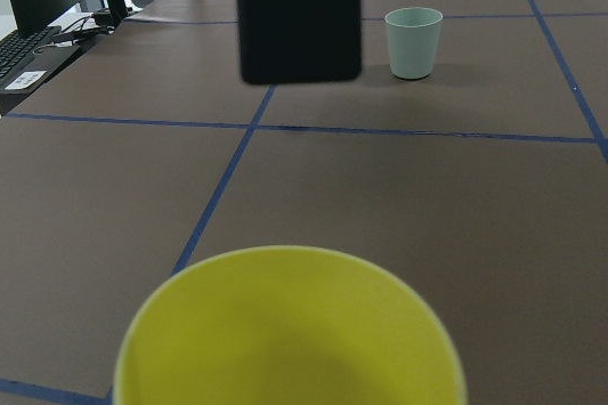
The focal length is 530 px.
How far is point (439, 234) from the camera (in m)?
0.49
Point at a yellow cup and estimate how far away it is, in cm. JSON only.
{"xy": [277, 327], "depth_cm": 15.4}
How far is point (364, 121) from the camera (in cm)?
67.6
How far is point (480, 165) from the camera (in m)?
0.57
